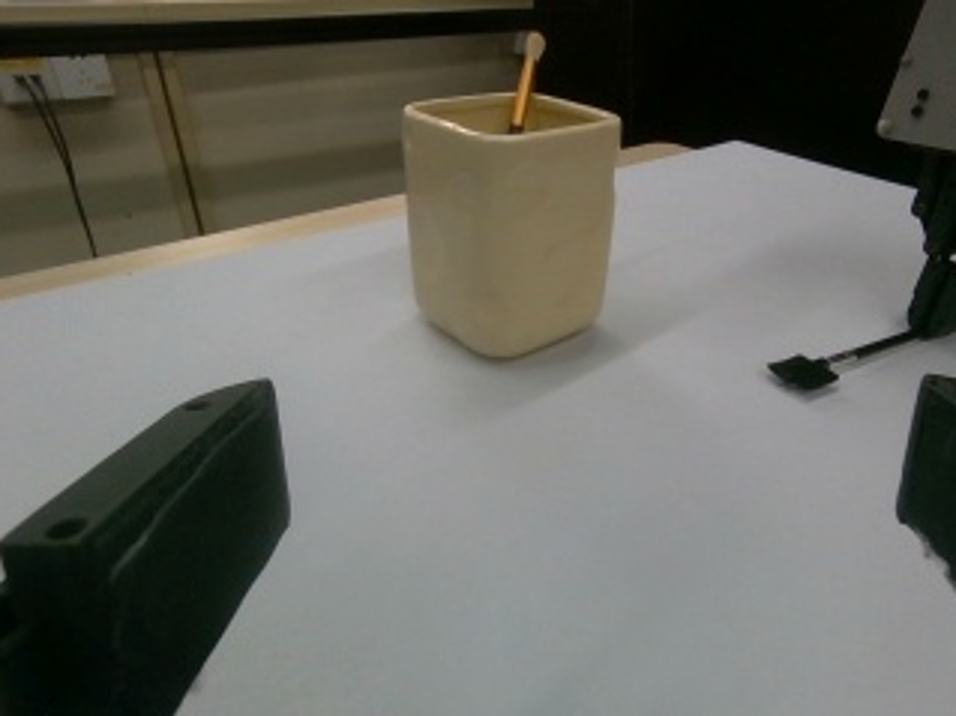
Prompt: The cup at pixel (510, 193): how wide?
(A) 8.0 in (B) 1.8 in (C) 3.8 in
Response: C

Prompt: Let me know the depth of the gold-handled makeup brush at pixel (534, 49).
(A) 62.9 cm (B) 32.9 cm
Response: B

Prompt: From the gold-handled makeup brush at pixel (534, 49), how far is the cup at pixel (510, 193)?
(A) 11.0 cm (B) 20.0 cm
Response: A

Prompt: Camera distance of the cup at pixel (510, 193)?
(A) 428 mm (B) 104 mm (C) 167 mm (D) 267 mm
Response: D

